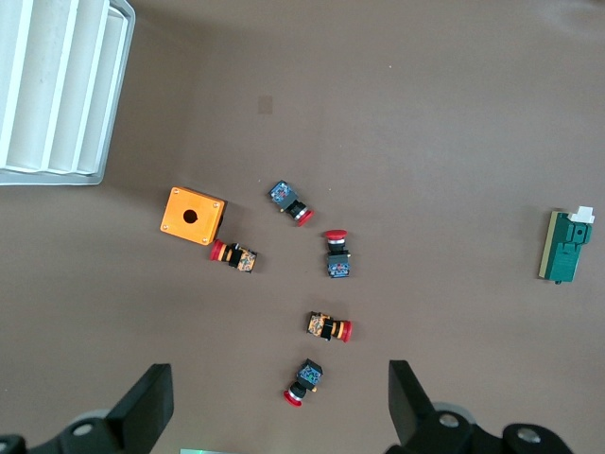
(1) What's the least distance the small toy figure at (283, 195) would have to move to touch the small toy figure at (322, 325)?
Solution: 16 centimetres
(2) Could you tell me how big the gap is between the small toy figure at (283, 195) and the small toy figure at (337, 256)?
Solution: 4 centimetres
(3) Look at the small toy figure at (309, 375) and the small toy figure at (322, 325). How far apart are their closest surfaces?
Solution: 5 centimetres
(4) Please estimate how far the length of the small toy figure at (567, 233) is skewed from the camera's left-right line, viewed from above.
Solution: 84°
